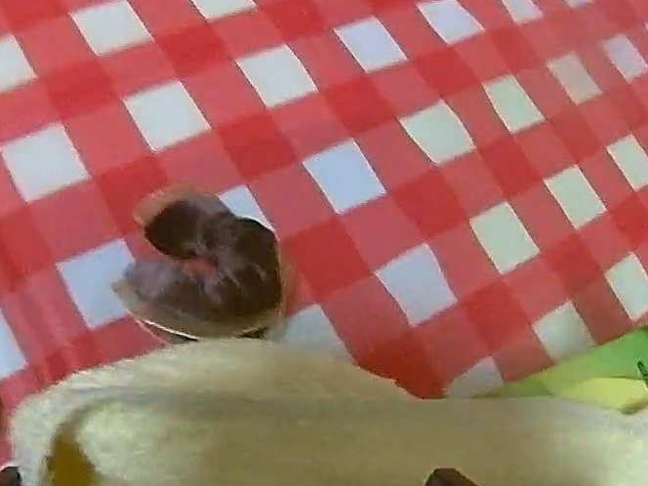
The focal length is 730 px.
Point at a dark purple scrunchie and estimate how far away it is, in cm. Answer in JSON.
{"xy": [213, 271], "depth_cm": 23.4}
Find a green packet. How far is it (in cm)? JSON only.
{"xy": [642, 369], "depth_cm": 19.9}
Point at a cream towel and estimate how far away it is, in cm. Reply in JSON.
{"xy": [310, 466], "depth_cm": 16.0}
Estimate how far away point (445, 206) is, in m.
0.30
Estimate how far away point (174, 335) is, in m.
0.25
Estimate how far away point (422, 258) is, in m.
0.29
